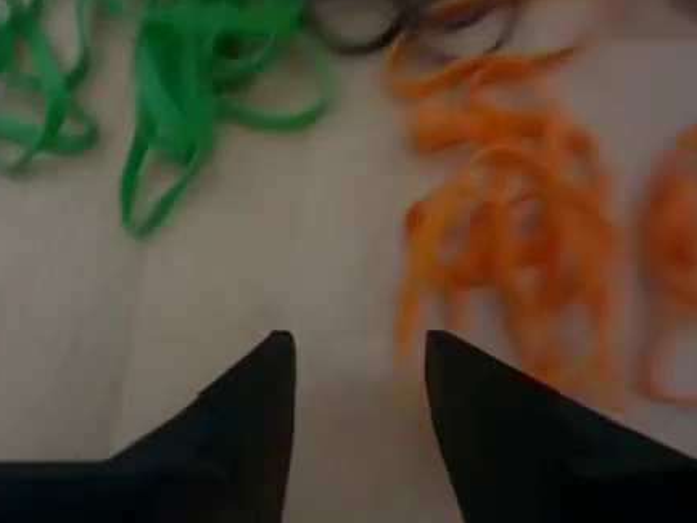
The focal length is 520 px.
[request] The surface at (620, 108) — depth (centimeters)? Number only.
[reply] 14.8
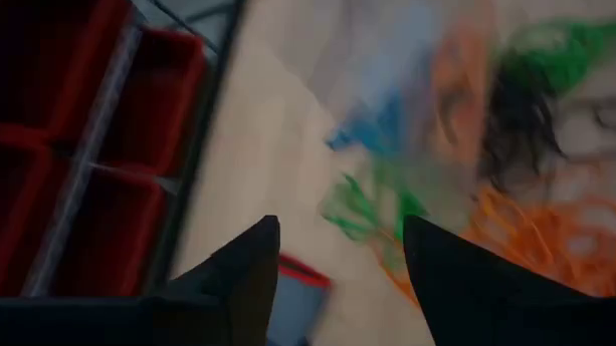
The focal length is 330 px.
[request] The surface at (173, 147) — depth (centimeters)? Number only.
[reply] 118.0
